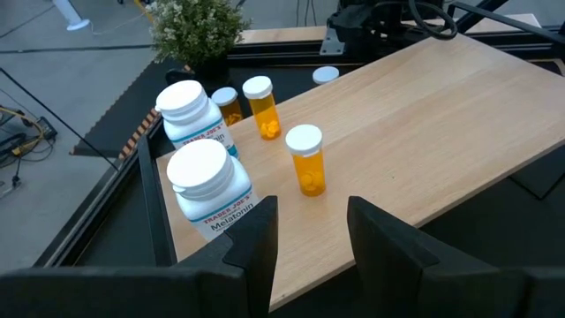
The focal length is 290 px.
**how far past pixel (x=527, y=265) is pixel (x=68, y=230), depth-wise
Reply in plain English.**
Something like 119 cm.

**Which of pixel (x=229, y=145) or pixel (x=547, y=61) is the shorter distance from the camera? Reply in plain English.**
pixel (x=229, y=145)

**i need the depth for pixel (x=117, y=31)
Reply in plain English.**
Depth: 318 cm.

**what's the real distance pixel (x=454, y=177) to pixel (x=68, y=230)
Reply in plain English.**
Around 184 cm, point to point.

